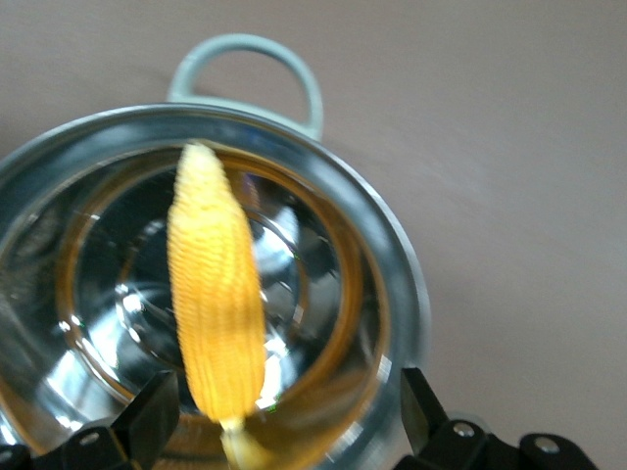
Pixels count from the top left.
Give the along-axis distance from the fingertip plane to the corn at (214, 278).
4.0 cm
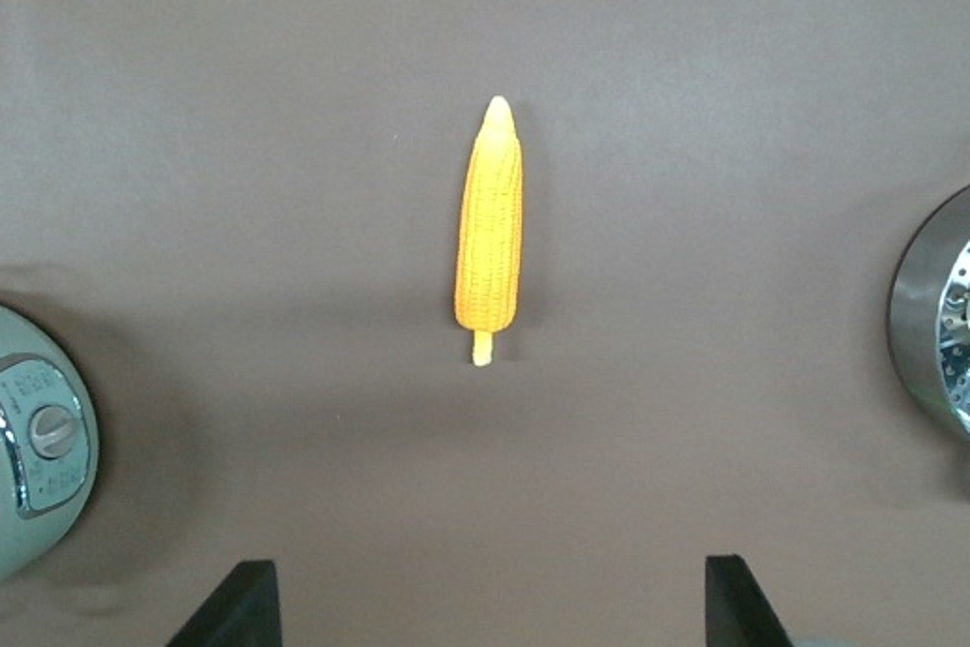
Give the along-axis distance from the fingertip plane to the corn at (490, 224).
39.6 cm
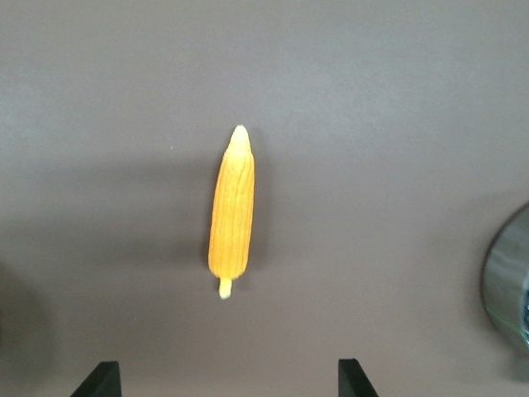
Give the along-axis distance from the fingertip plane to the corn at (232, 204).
26.9 cm
